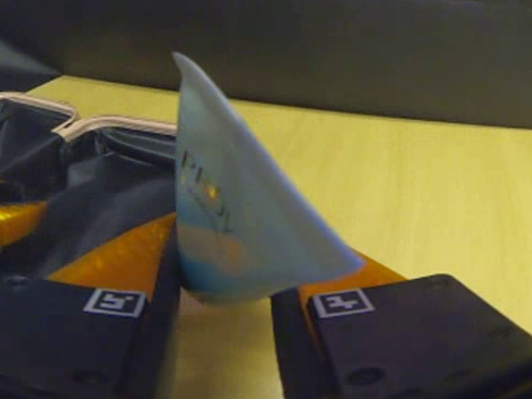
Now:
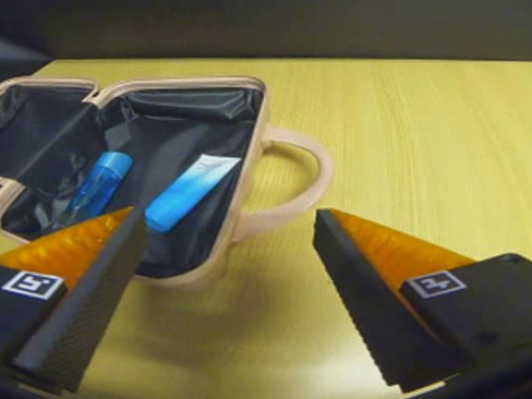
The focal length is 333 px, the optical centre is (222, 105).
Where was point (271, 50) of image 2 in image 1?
[283, 96]
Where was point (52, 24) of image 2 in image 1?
[57, 39]
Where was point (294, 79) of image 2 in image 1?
[300, 130]
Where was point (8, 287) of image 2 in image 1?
on the gripper
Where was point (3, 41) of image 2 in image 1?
[14, 50]
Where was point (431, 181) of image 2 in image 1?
hidden
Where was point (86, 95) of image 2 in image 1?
[60, 124]
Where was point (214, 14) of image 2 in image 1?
[218, 50]
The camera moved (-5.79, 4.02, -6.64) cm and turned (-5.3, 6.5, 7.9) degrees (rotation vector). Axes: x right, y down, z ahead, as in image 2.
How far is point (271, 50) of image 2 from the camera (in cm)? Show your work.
Match in image 1: (283, 96)
Lens distortion: too large to triangulate
Estimated depth: about 54.5 cm
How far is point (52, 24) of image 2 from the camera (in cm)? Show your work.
Match in image 1: (57, 39)
Lens distortion: too large to triangulate
Estimated depth: about 57.0 cm
